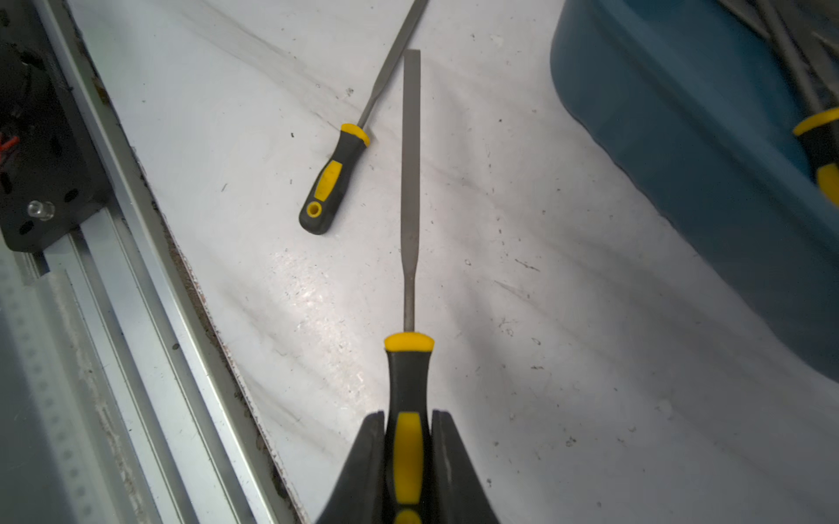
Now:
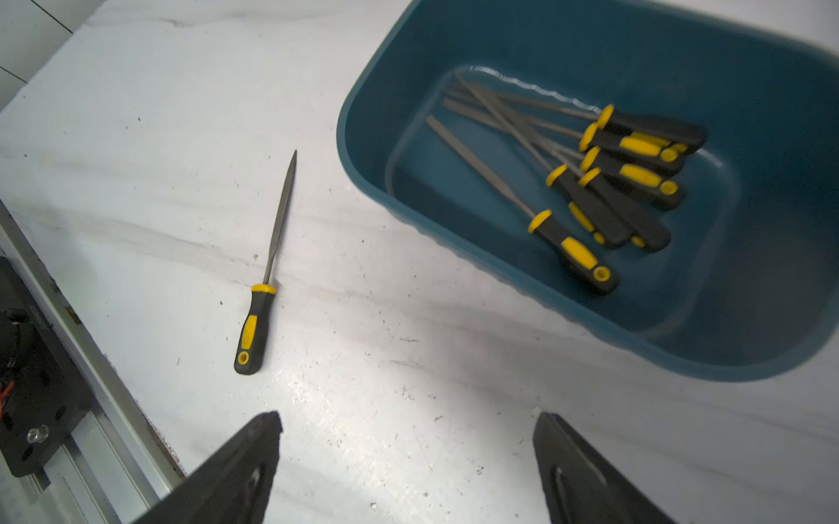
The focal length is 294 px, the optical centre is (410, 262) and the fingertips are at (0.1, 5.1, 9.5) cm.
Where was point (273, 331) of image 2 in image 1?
[352, 192]
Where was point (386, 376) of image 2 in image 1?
[484, 297]
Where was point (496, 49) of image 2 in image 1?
out of view
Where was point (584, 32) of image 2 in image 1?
out of view
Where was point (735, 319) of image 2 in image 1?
out of view
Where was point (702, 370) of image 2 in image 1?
out of view
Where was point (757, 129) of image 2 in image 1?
out of view
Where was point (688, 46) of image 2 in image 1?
out of view
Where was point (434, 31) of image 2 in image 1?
out of view
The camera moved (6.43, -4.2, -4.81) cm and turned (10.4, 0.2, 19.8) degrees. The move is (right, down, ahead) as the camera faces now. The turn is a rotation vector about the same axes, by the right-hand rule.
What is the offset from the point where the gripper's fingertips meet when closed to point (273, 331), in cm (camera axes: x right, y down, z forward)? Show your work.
Match in image 1: (352, 192)
Lens distortion: small
Without the rotation = (352, 192) rotated by (-10.4, -0.2, -19.8) degrees = (341, 269)
Shift in x = 341 − 273 = 68 px
Pixels from centre = 341 − 410 = -69 px
Depth = (focal length × move right − pixels from centre × move ahead) ÷ shift = (294 × 6.43 − (-69) × (-4.81)) ÷ 68 = (1890.42 − 331.89) ÷ 68 = 1558.53 ÷ 68 = 22.9 cm
Right of the camera ≈ -10.7 cm
Down from the camera ≈ 5.0 cm
From the fingertips = (right, down, depth) − fingertips = (-10.7, 5.0, 22.9) − (0.1, 5.1, 9.5) = (-10.8, -0.1, 13.4) cm
Is that point where the fingertips would close? no
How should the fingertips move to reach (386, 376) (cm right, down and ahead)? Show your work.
Match in image 1: (484, 297)
Lens distortion: small
Without the rotation = (484, 297) rotated by (-10.4, -0.2, -19.8) degrees = (502, 323)
Shift in x = 502 − 386 = 116 px
Pixels from centre = 502 − 410 = 92 px
Depth = (focal length × move right − pixels from centre × move ahead) ÷ shift = (294 × 6.43 − 92 × (-4.81)) ÷ 116 = (1890.42 − (-442.52)) ÷ 116 = 2332.94 ÷ 116 = 20.1 cm
Right of the camera ≈ -1.7 cm
Down from the camera ≈ 7.3 cm
From the fingertips = (right, down, depth) − fingertips = (-1.7, 7.3, 20.1) − (0.1, 5.1, 9.5) = (-1.8, 2.2, 10.6) cm
Is that point where the fingertips would close? no
